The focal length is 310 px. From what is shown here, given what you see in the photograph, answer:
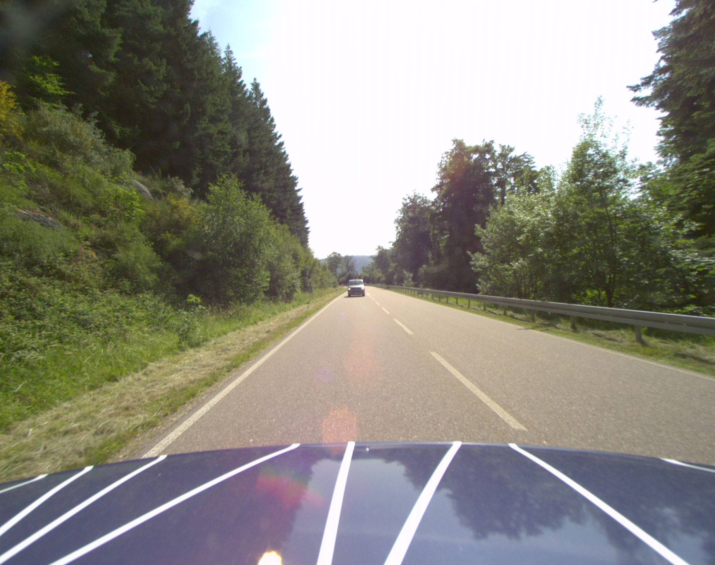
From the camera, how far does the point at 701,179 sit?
990 cm

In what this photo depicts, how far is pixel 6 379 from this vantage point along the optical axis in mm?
4857

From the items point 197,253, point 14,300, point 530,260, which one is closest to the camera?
point 14,300

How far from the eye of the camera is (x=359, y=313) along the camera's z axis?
1656 centimetres

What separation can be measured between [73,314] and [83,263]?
3.47 m

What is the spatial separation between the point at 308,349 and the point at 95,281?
23.1ft

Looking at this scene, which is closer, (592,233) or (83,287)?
(83,287)

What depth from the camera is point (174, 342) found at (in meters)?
8.67

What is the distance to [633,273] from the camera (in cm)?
1162

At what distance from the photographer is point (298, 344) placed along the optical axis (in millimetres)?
8589

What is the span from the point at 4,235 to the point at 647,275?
1812cm

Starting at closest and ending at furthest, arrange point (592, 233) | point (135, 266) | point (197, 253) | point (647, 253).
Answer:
point (135, 266) → point (647, 253) → point (592, 233) → point (197, 253)

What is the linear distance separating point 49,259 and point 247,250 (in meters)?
7.43

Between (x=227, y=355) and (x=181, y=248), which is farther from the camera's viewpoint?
(x=181, y=248)

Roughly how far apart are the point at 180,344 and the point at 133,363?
183 cm

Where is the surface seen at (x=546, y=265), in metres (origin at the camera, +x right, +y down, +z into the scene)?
(8.60, -0.76, 14.48)

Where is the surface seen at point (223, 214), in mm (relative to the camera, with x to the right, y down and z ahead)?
(-6203, -3157, 14474)

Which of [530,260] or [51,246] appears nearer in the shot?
[51,246]

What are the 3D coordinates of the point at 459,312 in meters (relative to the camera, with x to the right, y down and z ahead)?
(5.14, 1.51, 15.86)

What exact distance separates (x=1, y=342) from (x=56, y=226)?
5901 millimetres

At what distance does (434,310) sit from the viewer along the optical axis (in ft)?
56.1

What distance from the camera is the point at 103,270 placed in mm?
10057

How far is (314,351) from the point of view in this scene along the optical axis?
776cm
